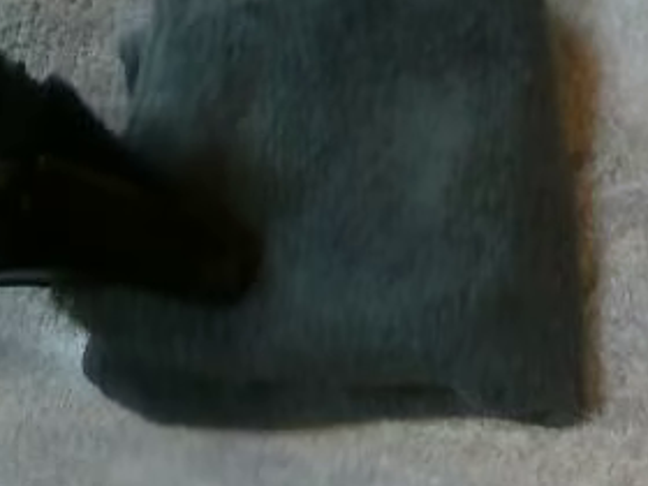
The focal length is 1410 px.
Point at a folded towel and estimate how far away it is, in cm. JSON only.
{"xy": [399, 109], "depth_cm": 34.2}
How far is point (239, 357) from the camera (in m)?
0.35
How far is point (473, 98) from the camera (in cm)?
33.4
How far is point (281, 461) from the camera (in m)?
0.35
